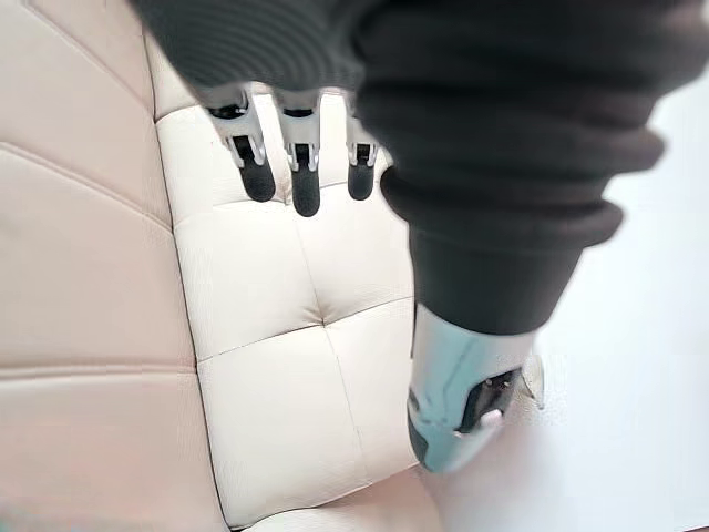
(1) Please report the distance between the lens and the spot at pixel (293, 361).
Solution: 44.1 cm.
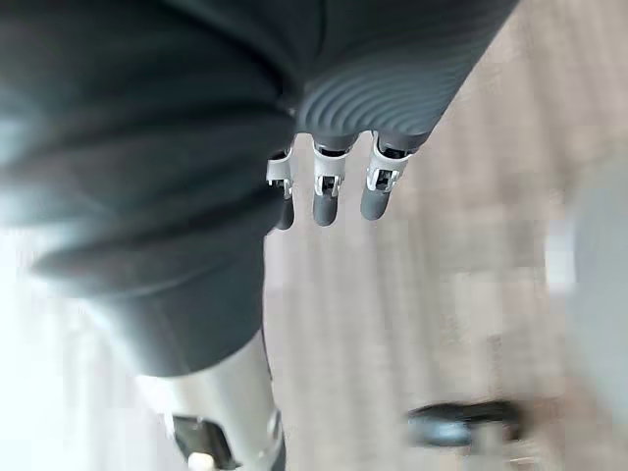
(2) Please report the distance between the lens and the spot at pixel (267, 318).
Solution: 75.3 cm.
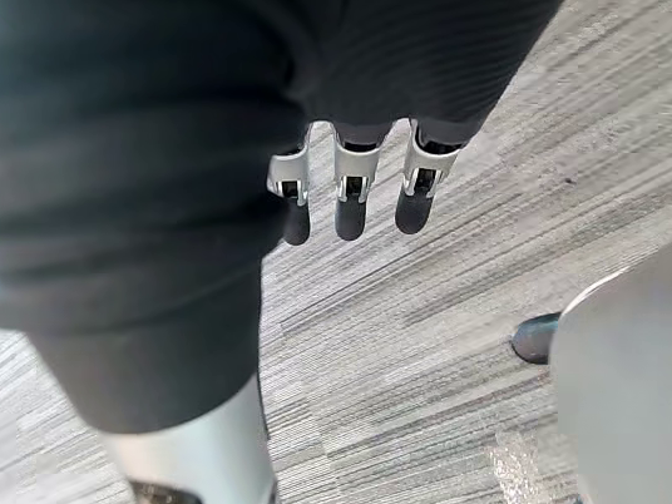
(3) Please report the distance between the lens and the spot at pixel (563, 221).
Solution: 52.9 cm.
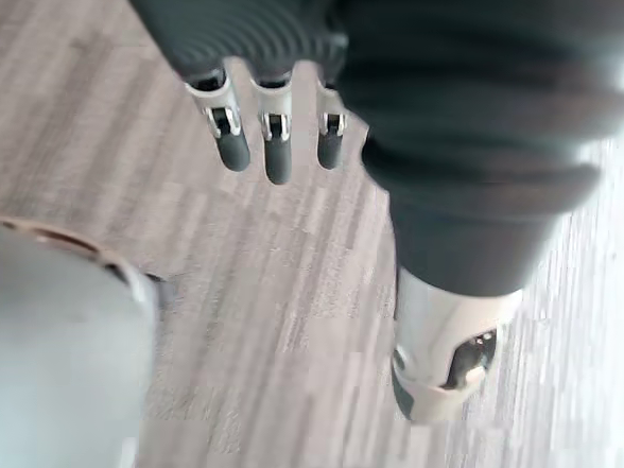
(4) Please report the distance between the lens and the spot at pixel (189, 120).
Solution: 64.5 cm.
